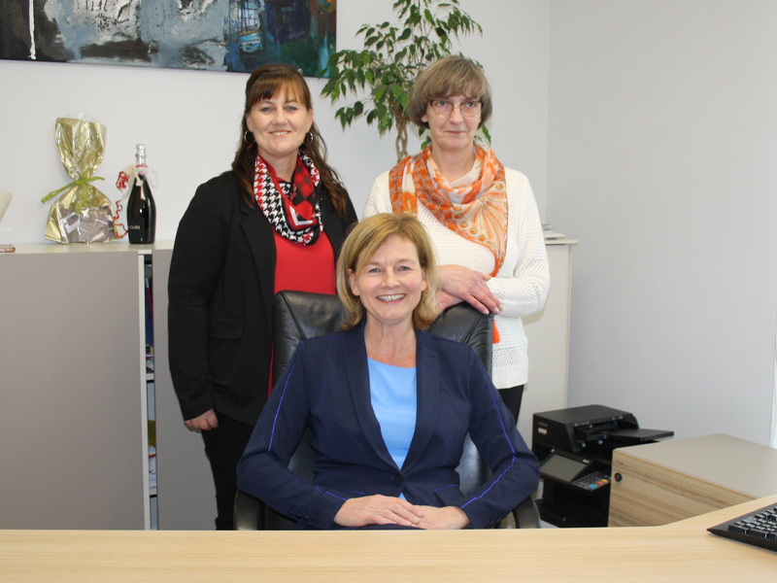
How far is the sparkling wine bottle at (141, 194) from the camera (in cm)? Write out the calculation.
Endpoints: (141, 144), (141, 244)
Real size ~ 37.3 cm
Size in pixels = 244 - 144 = 100 px
Focal length ~ 710 px
Depth = focal length * real size / size in pixels = 710 * 37.3 / 100 = 264.8 cm
